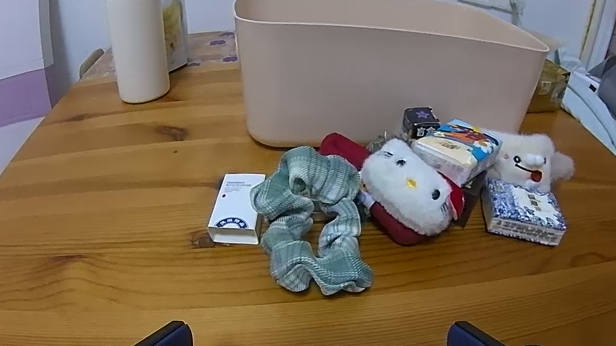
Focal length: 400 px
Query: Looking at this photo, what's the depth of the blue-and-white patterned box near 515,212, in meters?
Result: 0.269 meters
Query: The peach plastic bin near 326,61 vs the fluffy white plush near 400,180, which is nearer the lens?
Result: The fluffy white plush
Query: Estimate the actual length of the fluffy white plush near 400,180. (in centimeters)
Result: 6.6 centimeters
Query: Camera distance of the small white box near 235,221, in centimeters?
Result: 25.5 centimeters
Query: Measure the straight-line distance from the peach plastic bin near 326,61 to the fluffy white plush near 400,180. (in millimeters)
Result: 112 millimeters
